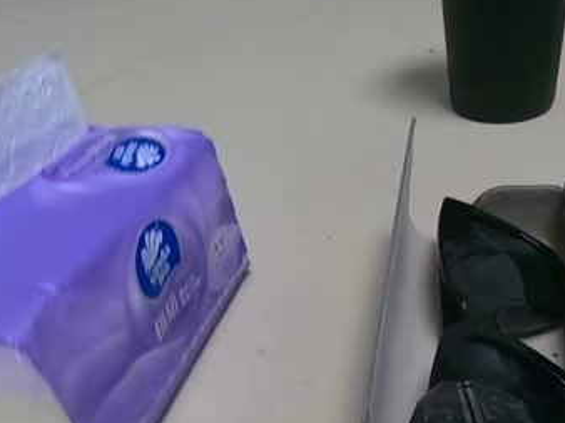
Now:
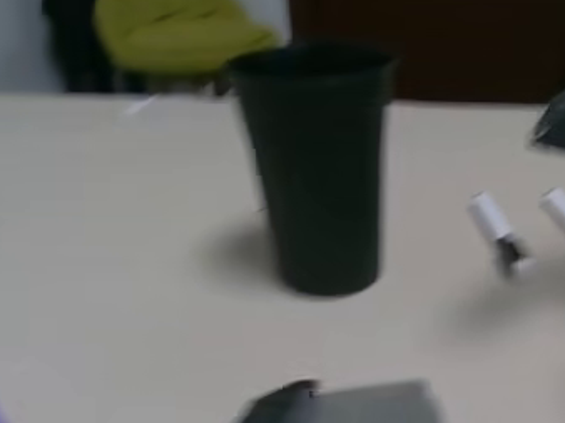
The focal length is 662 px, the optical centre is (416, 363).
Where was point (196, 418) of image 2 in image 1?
[376, 209]
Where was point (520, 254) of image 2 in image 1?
out of view
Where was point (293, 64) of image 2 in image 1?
out of view
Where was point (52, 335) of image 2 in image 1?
[245, 143]
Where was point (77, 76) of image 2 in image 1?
out of view
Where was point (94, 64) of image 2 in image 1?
out of view
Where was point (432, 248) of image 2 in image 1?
out of view
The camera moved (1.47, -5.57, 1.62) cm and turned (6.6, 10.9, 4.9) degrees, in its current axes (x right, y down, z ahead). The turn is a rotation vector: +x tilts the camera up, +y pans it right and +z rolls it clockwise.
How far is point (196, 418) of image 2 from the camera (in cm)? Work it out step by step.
Same point in image 1: (376, 209)
Lens distortion: small
Corrected for the turn = (376, 209) rotated by (-6.6, -10.9, -4.9) degrees = (239, 294)
Disparity in y = 294 - 418 = -124 px
Pixels from centre = 294 - 363 = -69 px
Depth = (focal length * move down - pixels from centre * move ahead) / disparity = (662 * (-5.57) - (-69) * 1.62) / (-124) = (-3687.34 - (-111.78)) / (-124) = -3575.56 / (-124) = 28.8 cm
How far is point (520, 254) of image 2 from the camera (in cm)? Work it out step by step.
Same point in image 1: out of view, so can't triangulate
Depth ≈ 38.1 cm
